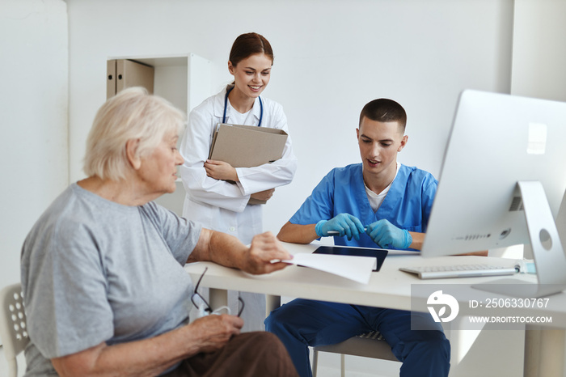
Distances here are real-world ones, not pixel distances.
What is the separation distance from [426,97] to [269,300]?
4.34ft

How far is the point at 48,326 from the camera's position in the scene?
36.2 inches

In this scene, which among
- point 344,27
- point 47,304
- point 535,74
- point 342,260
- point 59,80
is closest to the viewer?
point 47,304

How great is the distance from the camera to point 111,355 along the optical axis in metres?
0.94

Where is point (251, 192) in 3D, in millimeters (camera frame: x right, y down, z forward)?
(-127, 15, 2025)

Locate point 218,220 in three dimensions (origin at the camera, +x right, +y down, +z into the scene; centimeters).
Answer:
(-27, 13, 209)

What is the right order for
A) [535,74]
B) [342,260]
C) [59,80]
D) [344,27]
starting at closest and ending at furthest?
[342,260], [535,74], [344,27], [59,80]

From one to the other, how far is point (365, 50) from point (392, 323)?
148 centimetres

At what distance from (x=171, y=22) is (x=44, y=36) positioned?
0.75 m

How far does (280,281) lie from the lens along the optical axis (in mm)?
1133

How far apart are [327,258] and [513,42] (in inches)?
58.6

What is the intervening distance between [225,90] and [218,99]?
0.06 m

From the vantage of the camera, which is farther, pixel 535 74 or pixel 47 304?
pixel 535 74

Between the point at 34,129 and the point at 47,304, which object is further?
the point at 34,129

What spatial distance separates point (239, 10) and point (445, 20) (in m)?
1.10

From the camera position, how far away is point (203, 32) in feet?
9.27

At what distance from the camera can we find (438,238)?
40.6 inches

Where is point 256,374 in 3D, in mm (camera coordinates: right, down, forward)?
(-54, 385, 1022)

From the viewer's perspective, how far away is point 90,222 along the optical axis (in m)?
0.99

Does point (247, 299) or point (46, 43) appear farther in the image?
point (46, 43)

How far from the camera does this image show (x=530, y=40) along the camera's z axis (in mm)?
2102

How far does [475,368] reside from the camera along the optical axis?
219 cm

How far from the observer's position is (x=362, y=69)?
8.18ft
